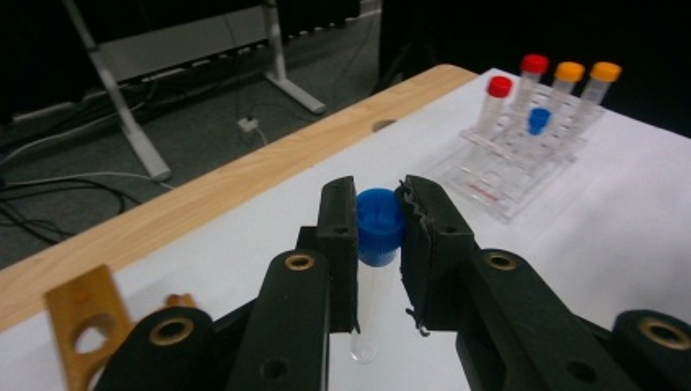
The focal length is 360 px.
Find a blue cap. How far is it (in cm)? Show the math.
Position in the image: (380, 215)
Endpoints: (380, 189), (380, 266)
Apparent size = 266 - 189 = 77 px
Actual size ≈ 2.1 cm
Distance = focal length × actual size / apparent size = 360 × 2.1 / 77 = 9.8 cm
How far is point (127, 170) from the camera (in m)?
1.393
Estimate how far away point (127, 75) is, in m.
1.439
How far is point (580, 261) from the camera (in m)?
0.326
